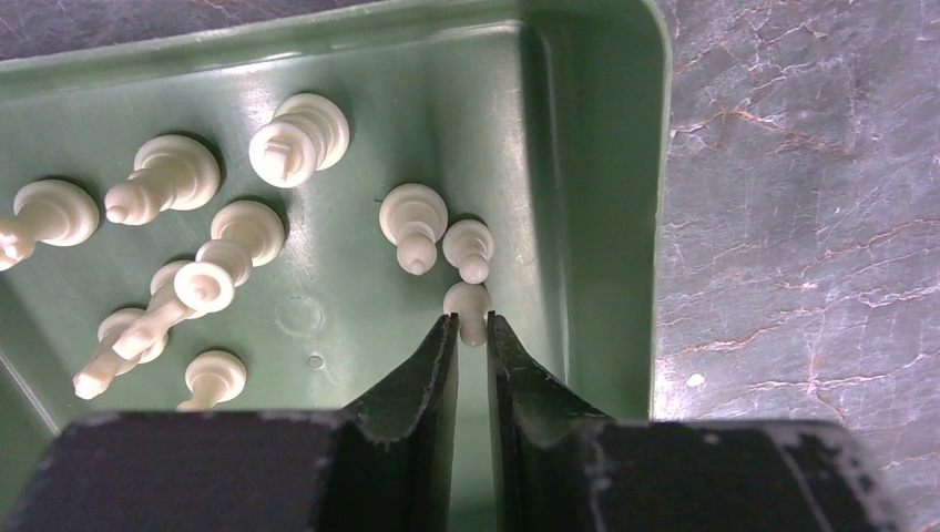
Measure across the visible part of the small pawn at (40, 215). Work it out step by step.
True span: about 1.7 cm
Edge pixels: (29, 183), (50, 244)
Apparent span = sqrt((50 - 29)^2 + (244 - 183)^2) = 65 px
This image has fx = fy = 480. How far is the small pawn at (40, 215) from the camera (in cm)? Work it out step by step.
Depth = focal length * true span / apparent span = 480 * 1.7 / 65 = 12.6 cm
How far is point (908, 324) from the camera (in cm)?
19.6
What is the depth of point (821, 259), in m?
0.17
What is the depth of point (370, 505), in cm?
4.3
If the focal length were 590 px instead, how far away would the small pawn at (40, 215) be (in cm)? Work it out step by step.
Depth = focal length * true span / apparent span = 590 * 1.7 / 65 = 15.4 cm
